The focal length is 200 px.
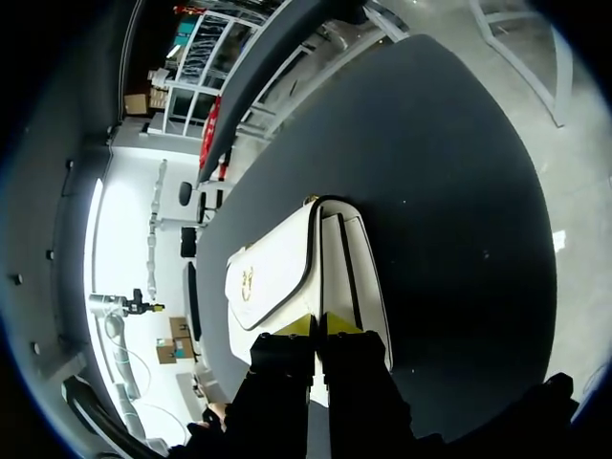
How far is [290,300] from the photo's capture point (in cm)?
14.1

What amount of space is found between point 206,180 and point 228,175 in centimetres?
242.8

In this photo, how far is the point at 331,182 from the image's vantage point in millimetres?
197

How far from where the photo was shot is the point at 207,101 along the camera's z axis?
9.981 feet

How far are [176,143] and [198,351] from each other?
3.525m

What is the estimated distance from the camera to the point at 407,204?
0.441 feet

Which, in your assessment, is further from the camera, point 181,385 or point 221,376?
point 181,385

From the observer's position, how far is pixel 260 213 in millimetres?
317

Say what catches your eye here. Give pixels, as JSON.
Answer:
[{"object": "bag", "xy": [278, 272]}]

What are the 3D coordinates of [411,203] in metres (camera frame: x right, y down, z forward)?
(0.067, -0.025, 0.132)

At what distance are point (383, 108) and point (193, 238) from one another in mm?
2137

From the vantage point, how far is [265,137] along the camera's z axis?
70.87 inches

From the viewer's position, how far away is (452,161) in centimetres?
10.7

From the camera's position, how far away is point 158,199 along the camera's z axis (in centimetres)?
192.6

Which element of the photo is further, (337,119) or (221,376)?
(221,376)

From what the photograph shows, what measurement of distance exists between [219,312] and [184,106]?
167.83 inches

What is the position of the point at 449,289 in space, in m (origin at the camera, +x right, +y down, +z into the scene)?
(0.084, 0.033, 0.106)

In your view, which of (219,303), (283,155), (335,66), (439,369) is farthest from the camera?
(335,66)
